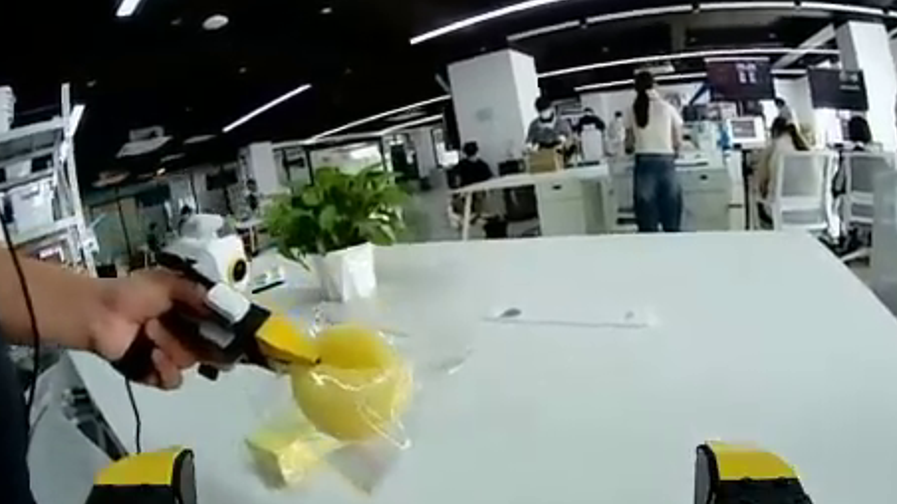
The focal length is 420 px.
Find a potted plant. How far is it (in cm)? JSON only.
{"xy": [334, 219], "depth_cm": 90.8}
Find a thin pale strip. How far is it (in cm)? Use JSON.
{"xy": [572, 316], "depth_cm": 69.4}
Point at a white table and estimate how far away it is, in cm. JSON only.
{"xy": [643, 417], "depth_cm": 39.1}
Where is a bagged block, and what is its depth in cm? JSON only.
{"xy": [286, 449], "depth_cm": 38.8}
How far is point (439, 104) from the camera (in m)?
5.59
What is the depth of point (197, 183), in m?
5.34
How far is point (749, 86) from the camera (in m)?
2.27
